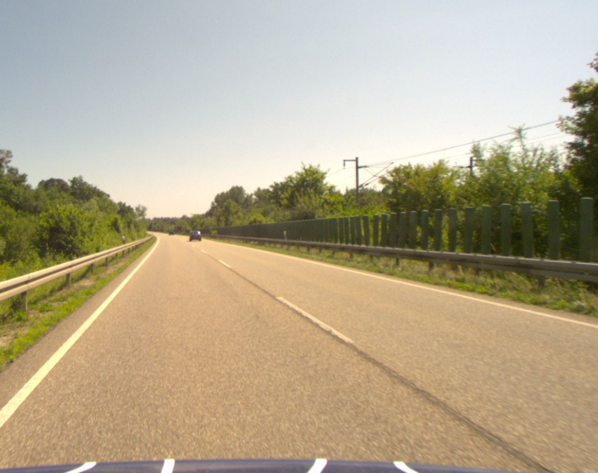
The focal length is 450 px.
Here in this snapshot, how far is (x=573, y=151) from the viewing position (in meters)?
14.6

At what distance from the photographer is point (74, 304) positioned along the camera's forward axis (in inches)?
355

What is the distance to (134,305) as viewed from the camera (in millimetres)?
9454

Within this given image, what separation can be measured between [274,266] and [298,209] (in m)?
18.9

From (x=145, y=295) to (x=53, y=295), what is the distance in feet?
8.04

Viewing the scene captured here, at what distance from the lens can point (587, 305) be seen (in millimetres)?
10040

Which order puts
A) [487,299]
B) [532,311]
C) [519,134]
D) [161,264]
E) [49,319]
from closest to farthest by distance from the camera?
[49,319] < [532,311] < [487,299] < [519,134] < [161,264]

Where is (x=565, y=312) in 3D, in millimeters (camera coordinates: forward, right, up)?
(9305, 4274, -1304)

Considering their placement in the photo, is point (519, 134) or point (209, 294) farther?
point (519, 134)

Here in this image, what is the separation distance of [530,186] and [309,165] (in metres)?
25.9

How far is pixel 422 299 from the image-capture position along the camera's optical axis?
440 inches

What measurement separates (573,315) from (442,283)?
4395 mm

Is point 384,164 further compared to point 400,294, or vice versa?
point 384,164

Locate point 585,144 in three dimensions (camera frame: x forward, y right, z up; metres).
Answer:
(15.57, 7.63, 2.61)

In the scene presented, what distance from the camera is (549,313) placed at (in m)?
9.52

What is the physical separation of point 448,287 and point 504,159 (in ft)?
16.8

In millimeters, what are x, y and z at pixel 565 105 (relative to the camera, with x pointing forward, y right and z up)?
(15075, 6922, 3623)

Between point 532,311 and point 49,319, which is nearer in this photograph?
point 49,319

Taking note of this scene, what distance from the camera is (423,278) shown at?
14303mm

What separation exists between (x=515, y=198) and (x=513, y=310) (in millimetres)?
7786

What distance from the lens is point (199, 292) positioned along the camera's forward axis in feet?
38.4

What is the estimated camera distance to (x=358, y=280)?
14694 mm

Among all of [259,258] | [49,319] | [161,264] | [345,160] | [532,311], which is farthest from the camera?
[345,160]
